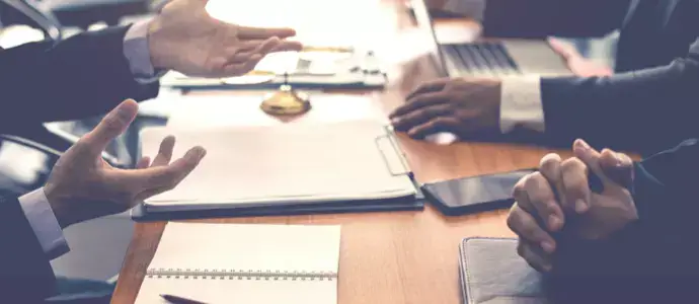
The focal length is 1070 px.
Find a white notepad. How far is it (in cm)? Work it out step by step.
Position in the image: (285, 164)
Edges: (143, 154), (404, 162)
Span in pixels = √((404 - 143)² + (162 - 154)²) = 261 px
Actual span ≈ 29.9 cm
Depth = focal length × actual span / span in pixels = 1070 × 29.9 / 261 = 122.6 cm
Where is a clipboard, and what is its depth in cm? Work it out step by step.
Position in the image: (309, 206)
Edges: (135, 220), (414, 179)
Span in pixels = √((414 - 135)² + (220 - 179)²) = 282 px
Actual span ≈ 30.8 cm
Depth = focal length × actual span / span in pixels = 1070 × 30.8 / 282 = 116.9 cm
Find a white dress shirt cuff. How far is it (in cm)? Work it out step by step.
Position in the image: (44, 223)
Edges: (28, 193), (60, 255)
Span in pixels = √((60 - 28)² + (255 - 193)²) = 70 px
Actual span ≈ 7.1 cm
Depth = focal length × actual span / span in pixels = 1070 × 7.1 / 70 = 108.5 cm
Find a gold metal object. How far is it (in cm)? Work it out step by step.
Position in the image: (286, 102)
Edges: (259, 105), (308, 101)
Span in pixels = √((308 - 259)² + (105 - 101)²) = 49 px
Actual span ≈ 6.5 cm
Depth = focal length × actual span / span in pixels = 1070 × 6.5 / 49 = 141.9 cm
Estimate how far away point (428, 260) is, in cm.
108.9
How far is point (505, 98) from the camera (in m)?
1.36
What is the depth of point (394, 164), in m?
1.24
